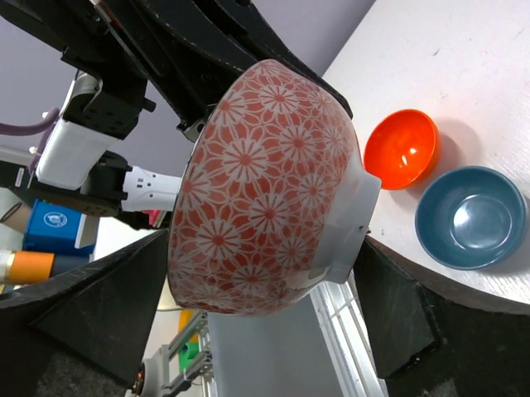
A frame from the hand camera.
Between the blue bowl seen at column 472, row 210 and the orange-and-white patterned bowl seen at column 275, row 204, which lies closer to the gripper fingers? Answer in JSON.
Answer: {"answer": "orange-and-white patterned bowl"}
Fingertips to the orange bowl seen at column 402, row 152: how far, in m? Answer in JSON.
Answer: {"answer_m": 0.383}
